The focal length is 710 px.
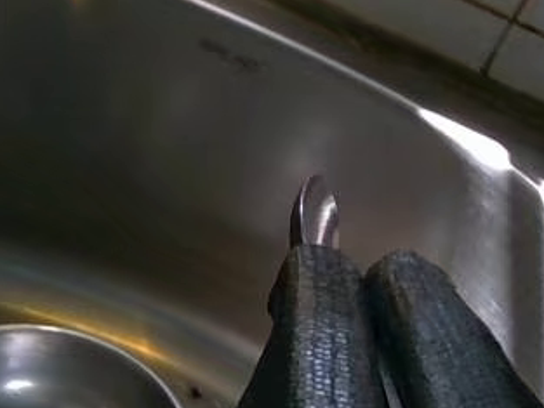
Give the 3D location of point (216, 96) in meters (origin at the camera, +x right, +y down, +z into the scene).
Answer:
(-0.027, -0.053, 0.353)

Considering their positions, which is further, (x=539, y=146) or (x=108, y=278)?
(x=108, y=278)

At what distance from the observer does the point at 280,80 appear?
0.34 meters

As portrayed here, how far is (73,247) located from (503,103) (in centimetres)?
24.7

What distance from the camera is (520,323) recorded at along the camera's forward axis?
309mm

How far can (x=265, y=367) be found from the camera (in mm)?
74

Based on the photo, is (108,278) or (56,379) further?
(108,278)

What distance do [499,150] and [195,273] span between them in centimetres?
18.2

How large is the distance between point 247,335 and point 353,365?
350 millimetres

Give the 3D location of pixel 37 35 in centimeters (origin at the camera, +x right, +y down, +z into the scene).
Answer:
(-11.3, -8.1, 34.7)

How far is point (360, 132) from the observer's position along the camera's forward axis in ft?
1.11

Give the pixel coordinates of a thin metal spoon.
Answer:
[317, 210]

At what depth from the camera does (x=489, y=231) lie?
1.041 feet

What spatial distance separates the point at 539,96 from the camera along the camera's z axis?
369mm

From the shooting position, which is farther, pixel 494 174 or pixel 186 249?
pixel 186 249

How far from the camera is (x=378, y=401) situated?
68 mm

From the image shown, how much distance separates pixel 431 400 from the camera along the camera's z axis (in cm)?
6.7

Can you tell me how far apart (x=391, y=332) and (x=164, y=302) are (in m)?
0.34
